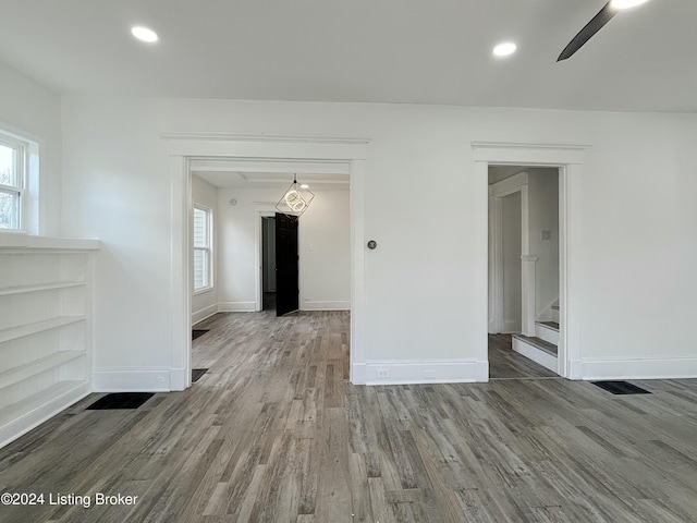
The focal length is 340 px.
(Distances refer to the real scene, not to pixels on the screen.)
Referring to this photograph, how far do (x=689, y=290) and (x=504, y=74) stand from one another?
2905 mm

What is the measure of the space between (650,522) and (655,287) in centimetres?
265

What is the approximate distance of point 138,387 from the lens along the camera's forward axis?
10.2ft

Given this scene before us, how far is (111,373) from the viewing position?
3096mm

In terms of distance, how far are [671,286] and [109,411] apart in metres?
5.27

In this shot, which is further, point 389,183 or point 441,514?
point 389,183

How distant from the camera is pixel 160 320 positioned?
3.12m

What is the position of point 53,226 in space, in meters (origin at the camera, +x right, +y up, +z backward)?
(-2.60, 0.31, -3.00)

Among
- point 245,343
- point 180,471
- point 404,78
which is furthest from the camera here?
point 245,343

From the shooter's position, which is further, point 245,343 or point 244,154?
point 245,343

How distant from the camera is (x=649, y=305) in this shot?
11.1ft

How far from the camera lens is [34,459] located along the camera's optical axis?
2072 millimetres

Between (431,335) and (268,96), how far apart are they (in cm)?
268

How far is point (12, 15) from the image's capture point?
2.04m

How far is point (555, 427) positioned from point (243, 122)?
11.7 ft

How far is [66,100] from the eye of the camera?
3043 millimetres

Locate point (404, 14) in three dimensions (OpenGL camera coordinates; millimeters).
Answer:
(335, 1471, -2027)

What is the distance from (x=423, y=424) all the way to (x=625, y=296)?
2.53 metres

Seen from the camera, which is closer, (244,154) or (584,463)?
(584,463)

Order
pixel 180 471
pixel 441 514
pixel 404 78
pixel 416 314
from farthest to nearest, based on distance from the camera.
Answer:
pixel 416 314 > pixel 404 78 > pixel 180 471 > pixel 441 514

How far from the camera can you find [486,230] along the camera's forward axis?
3312mm

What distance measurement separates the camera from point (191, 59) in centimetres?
250

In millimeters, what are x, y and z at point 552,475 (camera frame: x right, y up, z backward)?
(1146, -1201, -1907)
